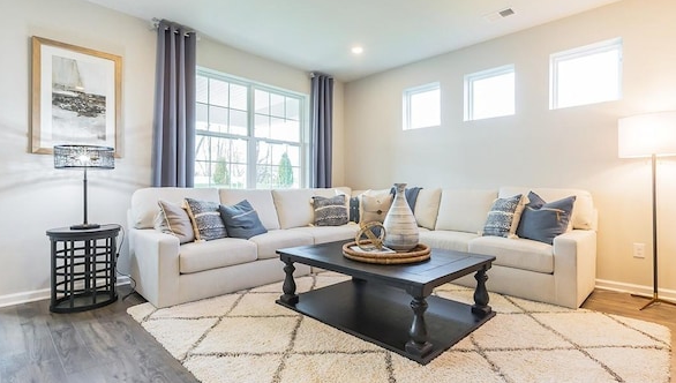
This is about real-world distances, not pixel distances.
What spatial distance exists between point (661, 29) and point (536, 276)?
2.36 meters

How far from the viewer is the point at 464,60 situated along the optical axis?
13.6 feet

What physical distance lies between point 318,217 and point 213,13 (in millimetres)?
2382

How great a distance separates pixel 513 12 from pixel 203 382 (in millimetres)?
3834

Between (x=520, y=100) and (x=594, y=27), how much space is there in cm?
88

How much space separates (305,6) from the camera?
3256mm

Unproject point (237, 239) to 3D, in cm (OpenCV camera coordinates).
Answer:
(-90, 43, 317)

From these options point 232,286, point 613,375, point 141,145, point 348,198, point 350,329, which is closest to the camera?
point 613,375

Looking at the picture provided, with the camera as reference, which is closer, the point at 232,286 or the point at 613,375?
the point at 613,375

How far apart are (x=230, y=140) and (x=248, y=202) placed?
1.14m

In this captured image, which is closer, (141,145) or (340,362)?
(340,362)

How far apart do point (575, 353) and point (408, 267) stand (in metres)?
1.00

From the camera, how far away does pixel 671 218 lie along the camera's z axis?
2882mm

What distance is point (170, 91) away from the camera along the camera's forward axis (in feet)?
12.0

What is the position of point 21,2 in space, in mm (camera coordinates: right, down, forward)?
(-2589, -1545, 2931)

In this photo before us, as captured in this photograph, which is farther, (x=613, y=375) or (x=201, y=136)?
(x=201, y=136)

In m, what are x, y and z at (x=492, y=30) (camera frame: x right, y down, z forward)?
(1.65, -1.72, 3.69)

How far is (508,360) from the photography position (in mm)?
1835

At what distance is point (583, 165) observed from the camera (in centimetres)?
331

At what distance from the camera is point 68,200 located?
316 cm

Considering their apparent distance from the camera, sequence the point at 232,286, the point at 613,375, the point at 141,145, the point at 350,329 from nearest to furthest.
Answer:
the point at 613,375 → the point at 350,329 → the point at 232,286 → the point at 141,145

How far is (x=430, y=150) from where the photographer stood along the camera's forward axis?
14.8 ft

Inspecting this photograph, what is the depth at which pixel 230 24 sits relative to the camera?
3.67 metres
